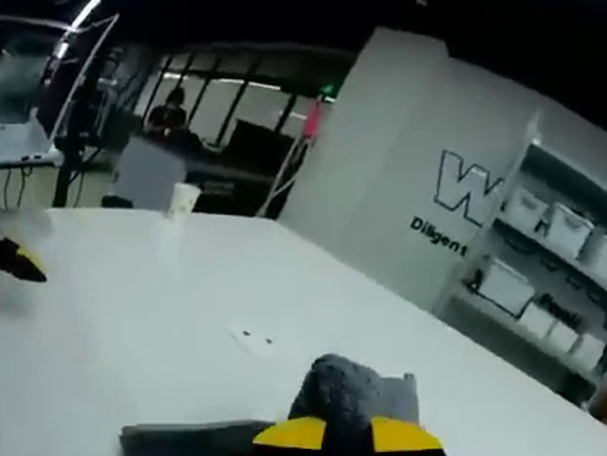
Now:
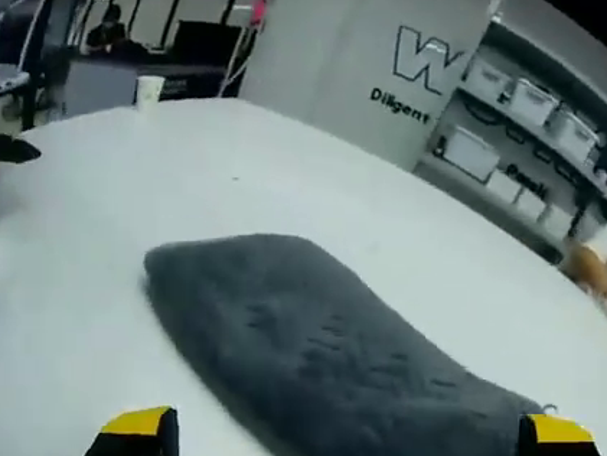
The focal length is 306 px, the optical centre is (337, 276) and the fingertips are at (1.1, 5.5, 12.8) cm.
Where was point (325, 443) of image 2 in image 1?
out of view
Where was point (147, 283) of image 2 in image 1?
[122, 455]
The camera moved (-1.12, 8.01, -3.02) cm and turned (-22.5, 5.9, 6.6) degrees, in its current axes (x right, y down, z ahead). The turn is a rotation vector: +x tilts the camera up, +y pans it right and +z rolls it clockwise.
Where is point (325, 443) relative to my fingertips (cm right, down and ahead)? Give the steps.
Match in image 1: out of view, so can't triangulate
Depth by eye ≈ 16.4 cm
Right of the camera ≈ -0.7 cm
Down from the camera ≈ 10.0 cm
From the fingertips = (right, down, depth) − fingertips = (-0.7, 10.0, 16.4) − (1.1, 5.5, 12.8) = (-1.8, 4.5, 3.6) cm
Between the fingers? no
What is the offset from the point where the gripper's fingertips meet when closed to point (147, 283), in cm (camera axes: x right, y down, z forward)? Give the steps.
Match in image 1: (122, 455)
Lens distortion: too large to triangulate
Depth by eye ≈ 22.5 cm
Right of the camera ≈ -16.2 cm
Down from the camera ≈ 0.6 cm
From the fingertips = (right, down, depth) − fingertips = (-16.2, 0.6, 22.5) − (1.1, 5.5, 12.8) = (-17.3, -4.9, 9.7) cm
Between the fingers? no
